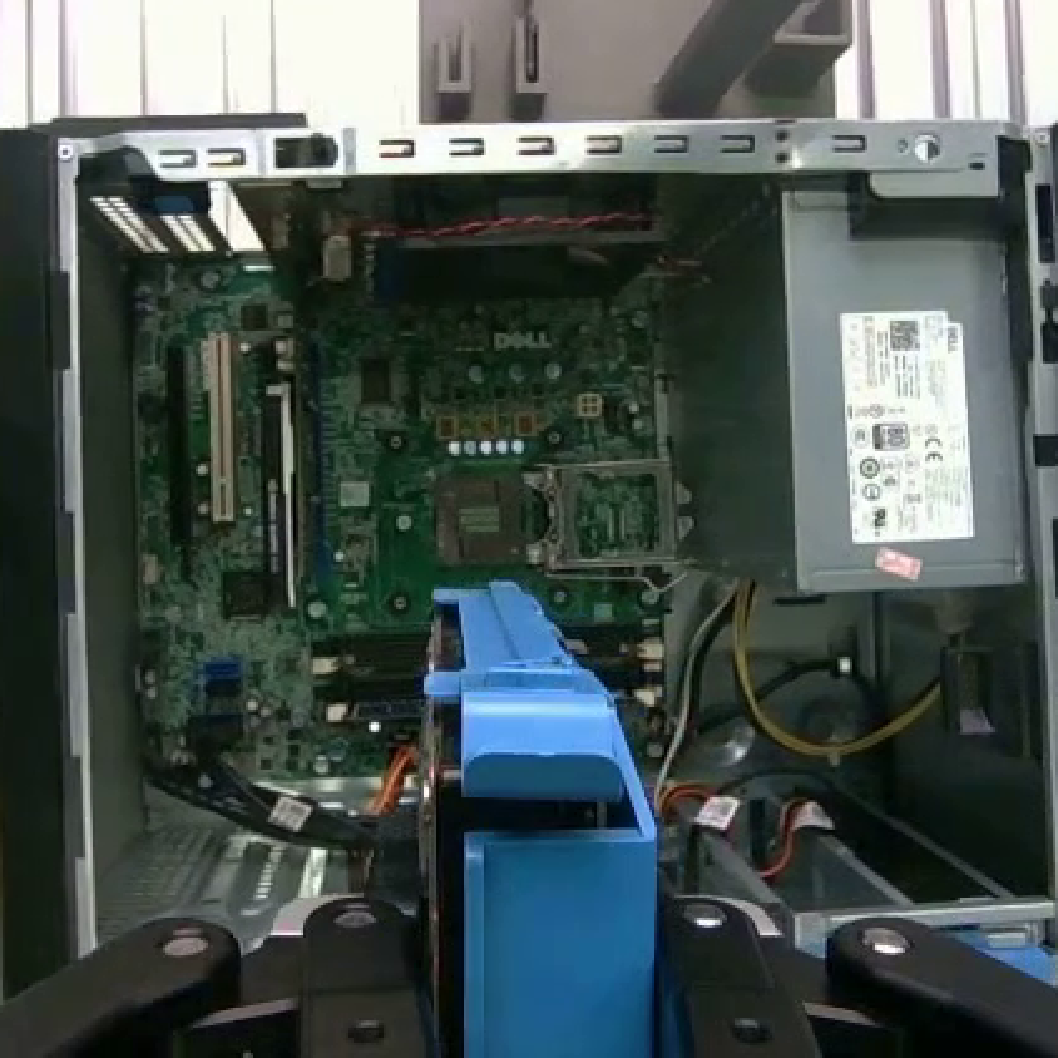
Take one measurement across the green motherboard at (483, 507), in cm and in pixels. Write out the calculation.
True size ≈ 24.4 cm
Opposite edges: (142, 516), (673, 503)
Apparent size = √((673 - 142)² + (516 - 503)²) = 531 px
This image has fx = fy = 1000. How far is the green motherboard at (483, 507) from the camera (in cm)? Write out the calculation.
Depth = focal length · true size / apparent size = 1000 · 24.4 / 531 = 46.0 cm
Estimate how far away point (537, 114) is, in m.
0.483
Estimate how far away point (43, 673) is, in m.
0.303
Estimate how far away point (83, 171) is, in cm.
31.9
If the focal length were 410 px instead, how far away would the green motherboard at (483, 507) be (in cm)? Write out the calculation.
Depth = focal length · true size / apparent size = 410 · 24.4 / 531 = 18.8 cm
